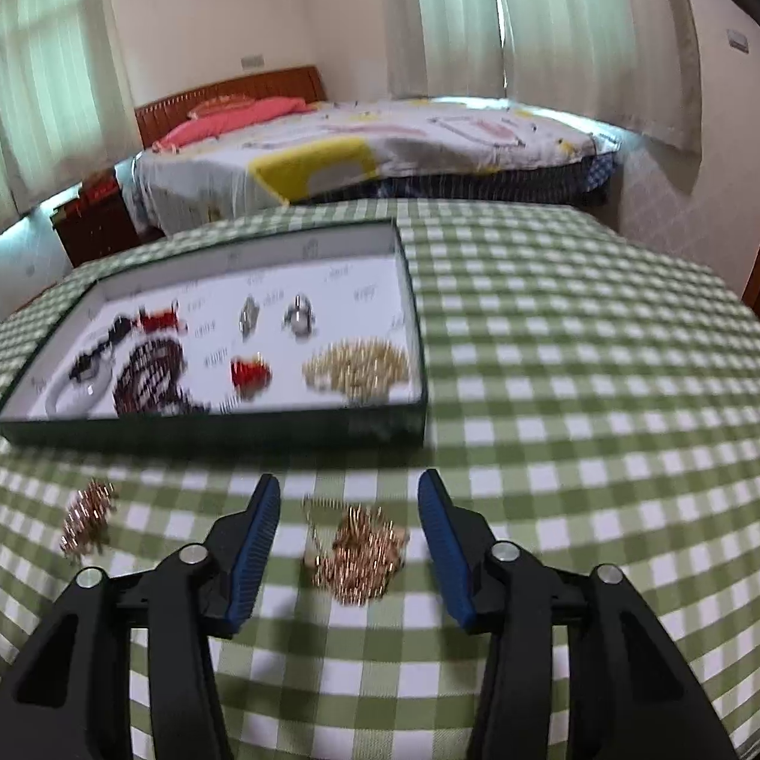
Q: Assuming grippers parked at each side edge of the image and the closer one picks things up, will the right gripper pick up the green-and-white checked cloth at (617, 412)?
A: yes
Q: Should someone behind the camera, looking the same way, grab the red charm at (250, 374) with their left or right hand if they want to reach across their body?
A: right
